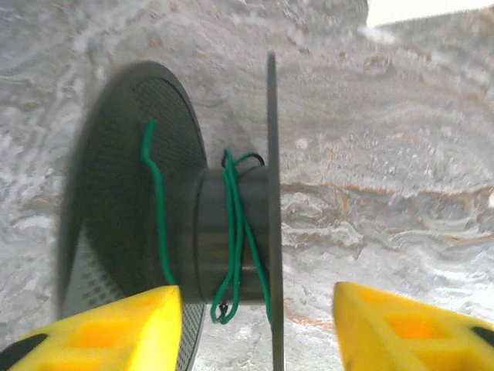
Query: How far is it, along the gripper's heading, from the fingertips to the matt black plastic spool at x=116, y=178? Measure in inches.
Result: 1.7 inches
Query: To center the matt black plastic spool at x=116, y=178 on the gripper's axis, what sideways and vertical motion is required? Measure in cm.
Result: left 5.7 centimetres, then up 2.1 centimetres
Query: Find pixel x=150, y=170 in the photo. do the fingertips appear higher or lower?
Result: lower
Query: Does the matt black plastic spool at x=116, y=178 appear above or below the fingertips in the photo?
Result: above
